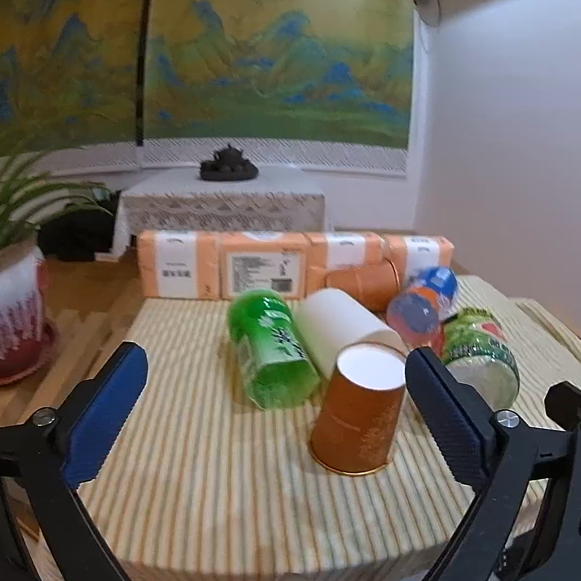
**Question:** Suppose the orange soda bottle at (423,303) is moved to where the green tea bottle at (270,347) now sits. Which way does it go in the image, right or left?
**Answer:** left

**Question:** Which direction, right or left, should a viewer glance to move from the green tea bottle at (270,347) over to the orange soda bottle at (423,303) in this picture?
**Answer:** right

